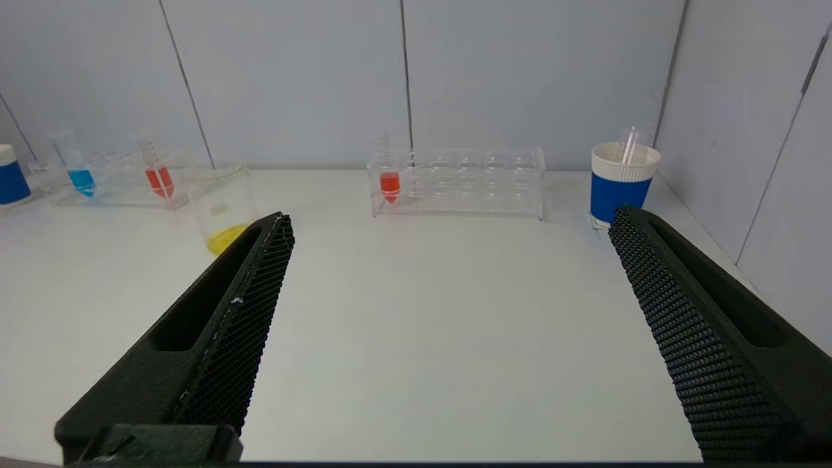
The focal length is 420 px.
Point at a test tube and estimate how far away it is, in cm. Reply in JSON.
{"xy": [62, 137], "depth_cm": 65.0}
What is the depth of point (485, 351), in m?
0.372
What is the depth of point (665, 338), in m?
0.098
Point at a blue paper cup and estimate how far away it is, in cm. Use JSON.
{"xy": [619, 179], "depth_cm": 49.2}
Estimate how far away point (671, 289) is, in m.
0.095
